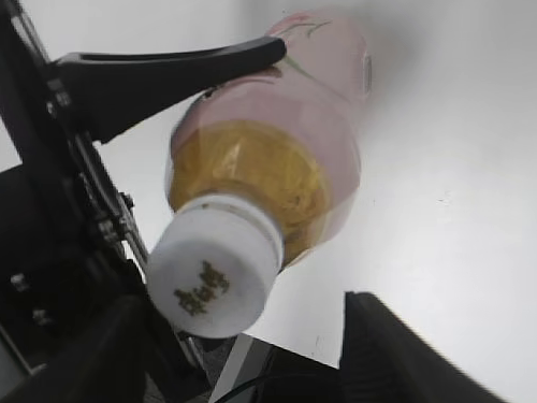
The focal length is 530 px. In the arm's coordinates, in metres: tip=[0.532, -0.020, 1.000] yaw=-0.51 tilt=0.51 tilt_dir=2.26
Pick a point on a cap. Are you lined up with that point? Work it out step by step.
Cap: pixel (214, 279)
Spot straight below the gripper: (244, 331)
Error right in the picture ≈ -0.004 m
Error up in the picture ≈ 0.014 m
Picture right, in the arm's axes = (cos(yaw), sin(yaw)) = (cos(-0.51), sin(-0.51)) = (0.873, -0.488)
Picture up, in the arm's axes = (-sin(yaw), cos(yaw)) = (0.488, 0.873)
Move = error right × picture right + error up × picture up = -0.004 × (0.873, -0.488) + 0.014 × (0.488, 0.873) = (0.003, 0.014) m
Goal = tip + move = (0.532, -0.020) + (0.003, 0.014) = (0.535, -0.006) m
Length of the move = √(0.003² + 0.014²) = 0.014 m
Lined up (within 0.02 m)? 0.014 < 0.02, so yes
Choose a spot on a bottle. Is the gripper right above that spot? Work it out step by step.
Bottle: pixel (275, 144)
Spot straight below the gripper: (244, 331)
Error right in the picture ≈ -0.005 m (as if seen from straight overhead; perspective puts the point's pixel right of the landing spot)
Error up in the picture ≈ 0.040 m
Picture right, in the arm's axes = (cos(yaw), sin(yaw)) = (cos(-0.51), sin(-0.51)) = (0.873, -0.488)
Picture up, in the arm's axes = (-sin(yaw), cos(yaw)) = (0.488, 0.873)
Move = error right × picture right + error up × picture up = -0.005 × (0.873, -0.488) + 0.040 × (0.488, 0.873) = (0.015, 0.037) m
Goal = tip + move = (0.532, -0.020) + (0.015, 0.037) = (0.547, 0.017) m
Length of the move = √(0.015² + 0.037²) = 0.040 m
Lined up (within 0.02 m)? 0.040 ≥ 0.02, so no
